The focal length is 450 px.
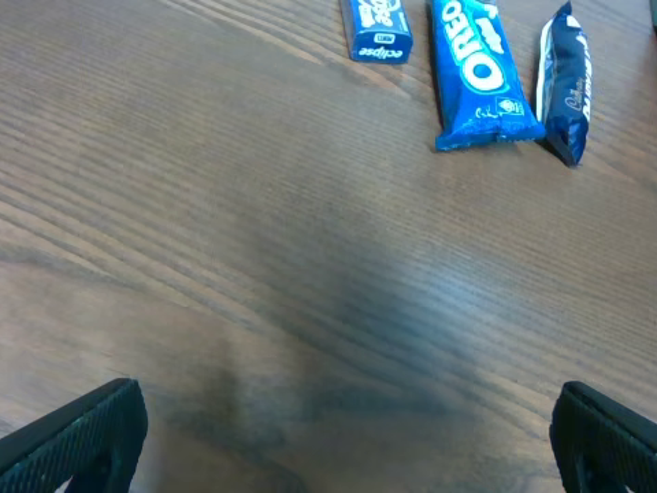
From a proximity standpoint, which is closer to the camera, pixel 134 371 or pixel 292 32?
pixel 134 371

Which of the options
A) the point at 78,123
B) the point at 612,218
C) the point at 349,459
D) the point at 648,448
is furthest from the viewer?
the point at 612,218

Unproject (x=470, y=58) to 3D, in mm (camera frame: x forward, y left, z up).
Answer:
(258, -83, 111)

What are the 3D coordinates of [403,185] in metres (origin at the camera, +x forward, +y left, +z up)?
(0.248, -0.042, 0.034)

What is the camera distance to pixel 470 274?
225 millimetres

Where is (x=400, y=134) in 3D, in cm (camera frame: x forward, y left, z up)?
(26.7, -4.4, 6.7)

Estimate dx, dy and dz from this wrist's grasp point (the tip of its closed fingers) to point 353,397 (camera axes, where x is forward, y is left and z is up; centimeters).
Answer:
(9.0, -0.8, -2.9)

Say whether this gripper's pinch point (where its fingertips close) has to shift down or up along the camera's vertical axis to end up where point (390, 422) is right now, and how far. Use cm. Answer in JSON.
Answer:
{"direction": "down", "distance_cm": 3.9}

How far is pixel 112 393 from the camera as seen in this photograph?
0.281ft

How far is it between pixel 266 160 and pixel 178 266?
0.075 meters

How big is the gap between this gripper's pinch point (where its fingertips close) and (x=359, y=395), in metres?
0.096

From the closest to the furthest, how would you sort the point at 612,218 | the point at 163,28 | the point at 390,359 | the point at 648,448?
the point at 648,448
the point at 390,359
the point at 612,218
the point at 163,28

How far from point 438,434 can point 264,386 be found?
0.075m

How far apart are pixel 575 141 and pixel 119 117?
10.34 inches

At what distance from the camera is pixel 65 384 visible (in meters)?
0.173

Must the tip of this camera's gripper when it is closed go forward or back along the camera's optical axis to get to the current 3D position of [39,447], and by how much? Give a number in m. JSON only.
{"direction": "back", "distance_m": 0.029}

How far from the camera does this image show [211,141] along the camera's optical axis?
0.797ft

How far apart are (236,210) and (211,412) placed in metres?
0.096

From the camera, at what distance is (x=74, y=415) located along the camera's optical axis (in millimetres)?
75

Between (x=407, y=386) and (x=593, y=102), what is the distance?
0.863ft

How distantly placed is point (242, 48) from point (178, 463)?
0.782ft

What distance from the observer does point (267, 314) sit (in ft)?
0.651

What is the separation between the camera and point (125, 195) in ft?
0.716

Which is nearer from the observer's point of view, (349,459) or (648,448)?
(648,448)

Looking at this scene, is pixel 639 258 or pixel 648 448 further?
pixel 639 258

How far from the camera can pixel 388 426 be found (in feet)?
0.596

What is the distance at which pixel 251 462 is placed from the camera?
16.8cm
